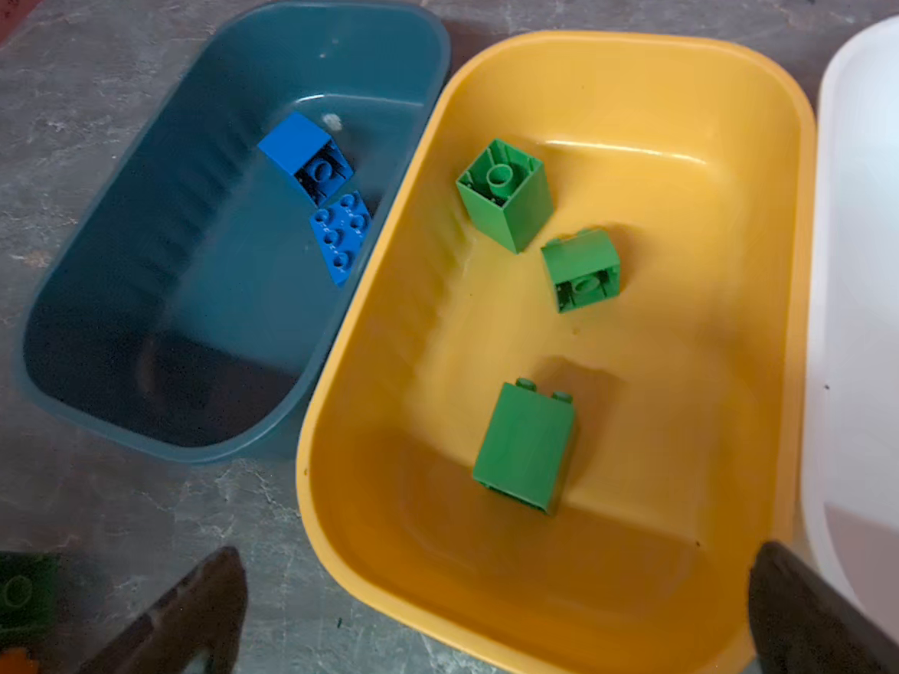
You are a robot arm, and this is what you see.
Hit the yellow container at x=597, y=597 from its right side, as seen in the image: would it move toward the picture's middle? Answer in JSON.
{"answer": "yes"}
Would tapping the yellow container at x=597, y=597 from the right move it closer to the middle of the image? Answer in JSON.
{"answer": "yes"}
